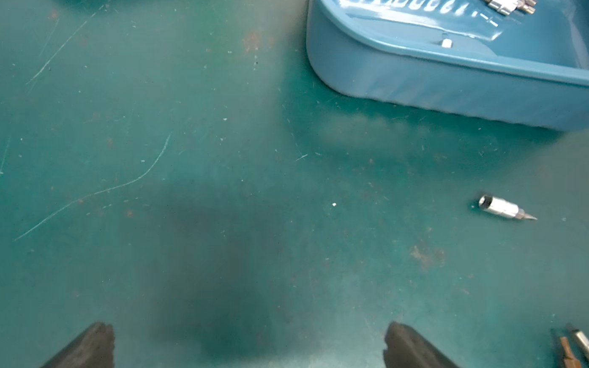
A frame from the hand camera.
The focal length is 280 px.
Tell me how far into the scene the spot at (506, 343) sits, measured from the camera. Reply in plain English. 0.18 metres from the camera.
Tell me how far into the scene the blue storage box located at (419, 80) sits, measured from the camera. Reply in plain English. 0.18 metres from the camera.
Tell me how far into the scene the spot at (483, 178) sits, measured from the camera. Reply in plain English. 0.21 metres from the camera.
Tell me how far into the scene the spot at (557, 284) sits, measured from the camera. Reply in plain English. 0.20 metres from the camera.
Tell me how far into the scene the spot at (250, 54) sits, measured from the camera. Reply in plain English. 0.21 metres from the camera.
